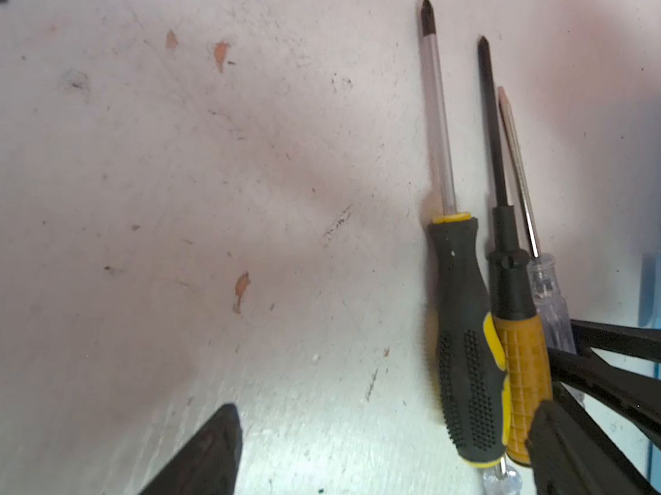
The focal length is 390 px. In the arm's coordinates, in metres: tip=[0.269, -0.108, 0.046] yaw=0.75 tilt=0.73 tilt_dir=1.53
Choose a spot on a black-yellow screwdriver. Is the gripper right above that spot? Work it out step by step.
Black-yellow screwdriver: at (470, 352)
Spot straight below the gripper: (316, 375)
Error right in the image ≈ 0.048 m
Error up in the image ≈ 0.005 m
Image right, in the arm's axes = (cos(yaw), sin(yaw)) = (cos(0.75), sin(0.75)) = (0.732, 0.682)
Image up, in the arm's axes = (-sin(yaw), cos(yaw)) = (-0.682, 0.732)
Move = error right · image right + error up · image up = 0.048 · (0.732, 0.682) + 0.005 · (-0.682, 0.732) = (0.032, 0.036) m
New position = tip + move = (0.269, -0.108) + (0.032, 0.036) = (0.301, -0.072) m
Distance to move = √(0.032² + 0.036²) = 0.048 m
Lined up (within 0.02 m)? 0.048 ≥ 0.02, so no
